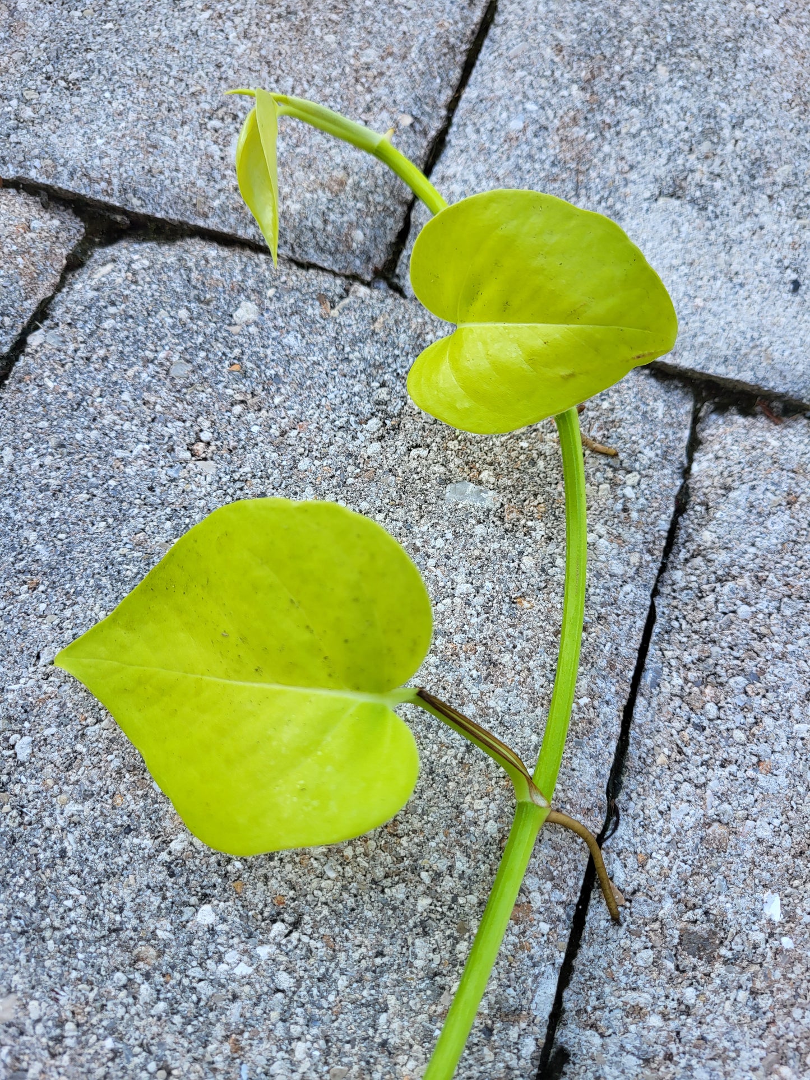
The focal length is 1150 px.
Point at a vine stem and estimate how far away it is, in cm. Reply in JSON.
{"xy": [561, 678], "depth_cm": 28.9}
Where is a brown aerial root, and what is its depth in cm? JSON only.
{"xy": [594, 856], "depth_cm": 29.4}
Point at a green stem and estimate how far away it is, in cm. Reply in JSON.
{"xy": [569, 603], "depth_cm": 29.5}
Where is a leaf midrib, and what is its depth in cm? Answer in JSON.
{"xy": [268, 686], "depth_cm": 26.0}
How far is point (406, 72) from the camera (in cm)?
38.0
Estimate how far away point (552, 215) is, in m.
0.27
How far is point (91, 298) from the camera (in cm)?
35.6
